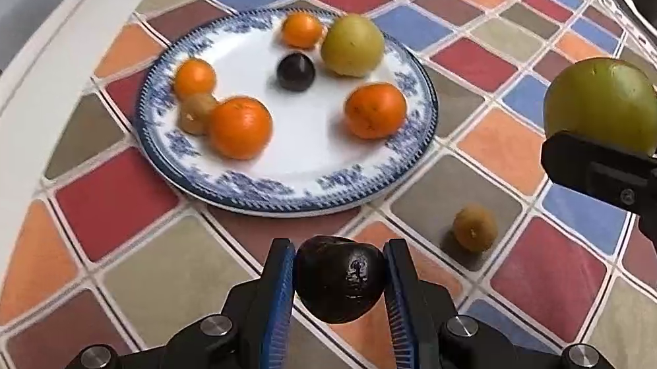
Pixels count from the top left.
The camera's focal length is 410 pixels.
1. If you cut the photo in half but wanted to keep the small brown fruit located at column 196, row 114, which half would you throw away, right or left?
Right.
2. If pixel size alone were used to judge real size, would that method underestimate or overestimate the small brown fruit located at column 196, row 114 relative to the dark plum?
Underestimate.
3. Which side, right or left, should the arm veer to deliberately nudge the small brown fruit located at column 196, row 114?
Left.
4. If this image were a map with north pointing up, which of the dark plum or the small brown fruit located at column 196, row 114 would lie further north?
The small brown fruit.
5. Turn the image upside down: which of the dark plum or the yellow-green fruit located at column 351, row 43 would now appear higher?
The dark plum.
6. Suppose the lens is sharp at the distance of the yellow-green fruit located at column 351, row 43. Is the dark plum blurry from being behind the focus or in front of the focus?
In front of the focus.
